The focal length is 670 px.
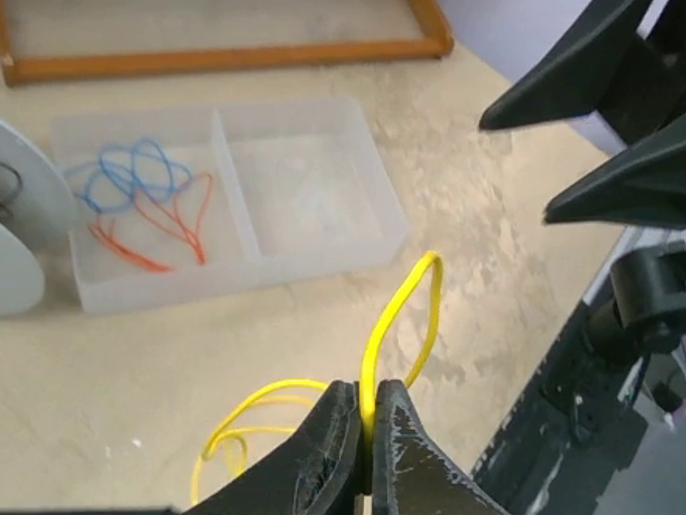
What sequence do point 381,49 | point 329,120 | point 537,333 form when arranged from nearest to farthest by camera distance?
point 537,333
point 329,120
point 381,49

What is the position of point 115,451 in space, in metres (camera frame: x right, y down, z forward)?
(-0.174, 0.150, 0.527)

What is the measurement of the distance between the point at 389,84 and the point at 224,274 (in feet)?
1.134

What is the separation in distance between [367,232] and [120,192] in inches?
9.32

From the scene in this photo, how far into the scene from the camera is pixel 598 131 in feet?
2.818

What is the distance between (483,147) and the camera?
2.577 ft

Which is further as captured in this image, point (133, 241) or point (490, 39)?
point (490, 39)

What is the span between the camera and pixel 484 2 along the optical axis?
86.0cm

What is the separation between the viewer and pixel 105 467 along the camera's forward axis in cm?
51.9

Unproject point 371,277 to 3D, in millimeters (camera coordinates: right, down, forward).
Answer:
(29, 20, 660)

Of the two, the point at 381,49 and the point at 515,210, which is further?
the point at 381,49

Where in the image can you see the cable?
(395, 310)

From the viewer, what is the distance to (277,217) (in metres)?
0.669

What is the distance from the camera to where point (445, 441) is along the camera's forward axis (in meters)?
0.590

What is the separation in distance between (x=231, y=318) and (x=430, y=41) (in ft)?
1.438

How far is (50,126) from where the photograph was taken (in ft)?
1.995

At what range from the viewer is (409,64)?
0.828m

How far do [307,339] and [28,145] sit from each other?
0.893ft
